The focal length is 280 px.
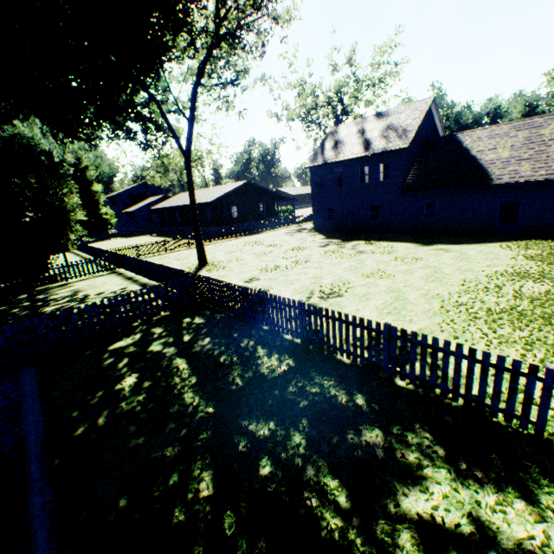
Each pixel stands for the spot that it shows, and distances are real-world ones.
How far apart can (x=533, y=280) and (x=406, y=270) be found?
4628 mm

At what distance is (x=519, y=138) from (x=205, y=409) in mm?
27286

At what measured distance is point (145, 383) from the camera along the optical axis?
6859mm

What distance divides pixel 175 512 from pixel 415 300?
30.3ft

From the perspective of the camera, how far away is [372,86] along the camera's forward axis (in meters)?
35.6

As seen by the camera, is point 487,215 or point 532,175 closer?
point 532,175

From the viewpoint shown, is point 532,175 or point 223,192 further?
point 223,192

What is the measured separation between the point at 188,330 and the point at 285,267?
843 cm

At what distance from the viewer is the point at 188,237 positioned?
94.1 ft

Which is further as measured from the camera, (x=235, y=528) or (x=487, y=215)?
(x=487, y=215)

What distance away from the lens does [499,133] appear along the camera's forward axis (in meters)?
21.6

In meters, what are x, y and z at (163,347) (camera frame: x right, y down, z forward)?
(-3.53, 2.18, 8.58)

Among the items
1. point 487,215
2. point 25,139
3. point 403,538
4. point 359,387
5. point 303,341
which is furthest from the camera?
point 25,139

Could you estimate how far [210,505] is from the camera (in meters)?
3.92

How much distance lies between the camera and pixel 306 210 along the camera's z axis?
72312 mm

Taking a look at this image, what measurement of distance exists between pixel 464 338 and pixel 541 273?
707cm

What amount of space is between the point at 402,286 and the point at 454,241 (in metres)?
10.2

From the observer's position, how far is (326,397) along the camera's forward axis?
5664 mm

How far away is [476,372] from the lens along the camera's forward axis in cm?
603

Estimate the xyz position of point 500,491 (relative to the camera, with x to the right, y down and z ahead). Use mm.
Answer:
(3010, 2882, 3727)

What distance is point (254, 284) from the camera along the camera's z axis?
46.0ft

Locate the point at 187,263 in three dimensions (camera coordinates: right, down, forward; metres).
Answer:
(-6.78, -1.01, 20.95)

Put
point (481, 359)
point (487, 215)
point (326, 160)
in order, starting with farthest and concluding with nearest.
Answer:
point (326, 160) → point (487, 215) → point (481, 359)
